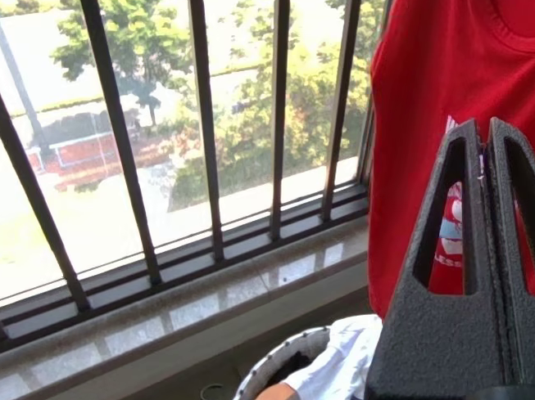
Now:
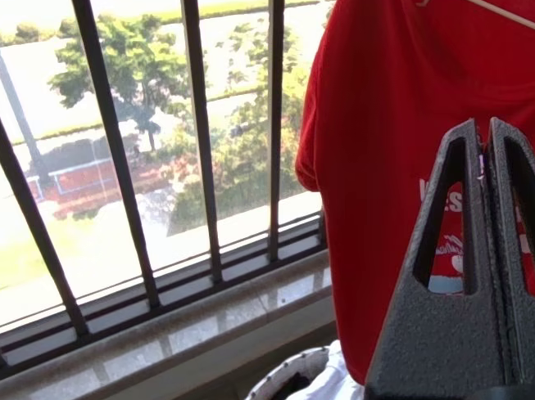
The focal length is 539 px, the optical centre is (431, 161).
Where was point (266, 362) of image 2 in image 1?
[268, 340]
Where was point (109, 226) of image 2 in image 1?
[110, 199]
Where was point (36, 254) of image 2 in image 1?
[36, 227]
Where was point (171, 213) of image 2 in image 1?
[172, 188]
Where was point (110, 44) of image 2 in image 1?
[111, 18]
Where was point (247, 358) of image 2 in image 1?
[249, 335]
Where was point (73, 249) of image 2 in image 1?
[74, 223]
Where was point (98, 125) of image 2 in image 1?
[99, 99]
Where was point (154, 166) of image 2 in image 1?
[154, 141]
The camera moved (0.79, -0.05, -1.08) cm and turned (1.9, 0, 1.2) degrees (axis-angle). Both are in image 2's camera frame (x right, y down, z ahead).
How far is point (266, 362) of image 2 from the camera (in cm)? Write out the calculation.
Match in image 1: (268, 340)
Lens distortion: small
With the camera's turn undone = (268, 340) rotated by (-1.9, 0, -1.2) degrees = (270, 364)
Disparity in x = 270 - 266 = 4 px, too small to triangulate
Estimated depth ≈ 143.3 cm
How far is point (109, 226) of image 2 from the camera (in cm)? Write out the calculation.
Match in image 1: (110, 199)
Lens distortion: small
With the camera's turn undone = (110, 199) rotated by (-1.9, 0, -1.2) degrees = (110, 224)
Disparity in y = 224 - 226 = -2 px, too small to triangulate
Estimated depth ≈ 107.5 cm
